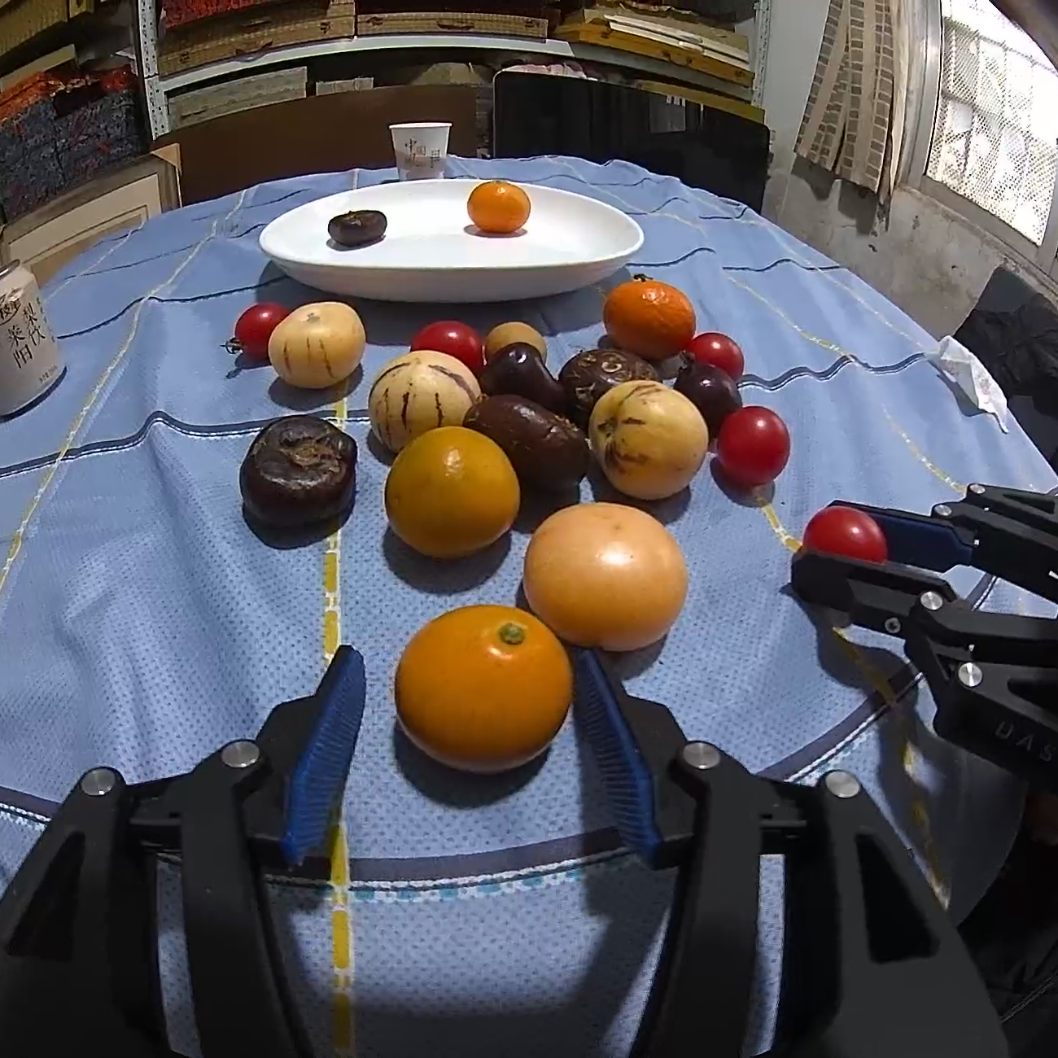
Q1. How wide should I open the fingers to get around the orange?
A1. roughly 3.6 centimetres

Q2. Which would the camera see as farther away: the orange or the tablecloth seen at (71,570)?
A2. The more distant is the tablecloth.

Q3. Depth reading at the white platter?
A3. 22.0 centimetres.

